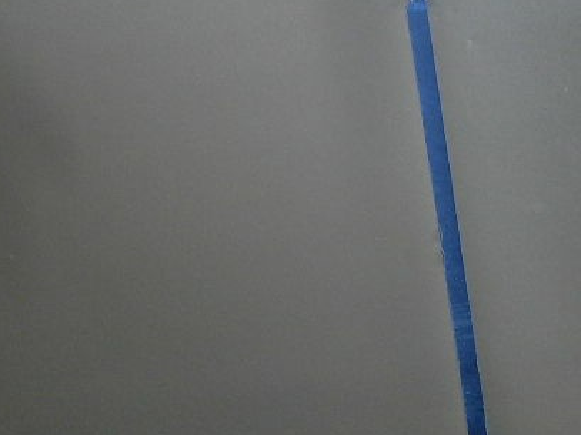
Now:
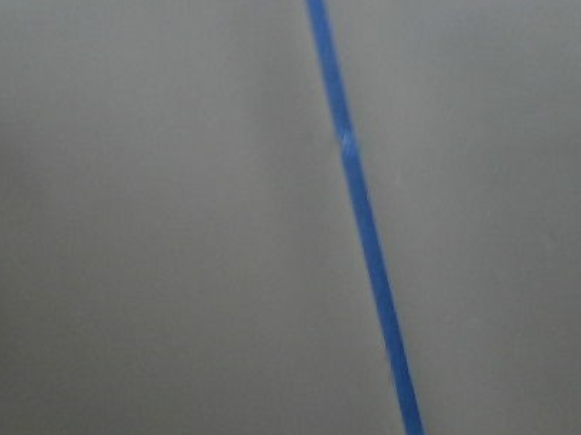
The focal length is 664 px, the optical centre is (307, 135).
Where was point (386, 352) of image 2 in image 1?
[438, 230]
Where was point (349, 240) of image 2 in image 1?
[408, 106]
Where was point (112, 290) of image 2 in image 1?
[146, 144]
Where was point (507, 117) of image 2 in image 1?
out of view
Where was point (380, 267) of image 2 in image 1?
[440, 138]
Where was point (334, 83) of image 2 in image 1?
out of view
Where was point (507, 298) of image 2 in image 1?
[576, 181]
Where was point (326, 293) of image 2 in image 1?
[378, 162]
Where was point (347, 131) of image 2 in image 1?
out of view
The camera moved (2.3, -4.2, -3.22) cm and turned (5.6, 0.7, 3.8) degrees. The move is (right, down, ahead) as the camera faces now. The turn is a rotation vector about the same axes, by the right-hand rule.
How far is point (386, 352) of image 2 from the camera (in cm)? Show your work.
Same point in image 1: (438, 230)
Lens distortion: small
Without the rotation = (438, 230) rotated by (-5.6, -0.7, -3.8) degrees = (440, 288)
Disparity in y = 288 - 352 = -64 px
Pixels from centre = 288 - 135 = 153 px
Depth = (focal length × move down - pixels from centre × move ahead) / disparity = (664 × (-4.2) - 153 × (-3.22)) / (-64) = (-2788.8 - (-492.66)) / (-64) = -2296.14 / (-64) = 35.9 cm
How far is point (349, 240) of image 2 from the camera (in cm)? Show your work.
Same point in image 1: (408, 106)
Lens distortion: small
Without the rotation = (408, 106) rotated by (-5.6, -0.7, -3.8) degrees = (400, 165)
Disparity in y = 165 - 240 = -75 px
Pixels from centre = 165 - 135 = 30 px
Depth = (focal length × move down - pixels from centre × move ahead) / disparity = (664 × (-4.2) - 30 × (-3.22)) / (-75) = (-2788.8 - (-96.6)) / (-75) = -2692.2 / (-75) = 35.9 cm
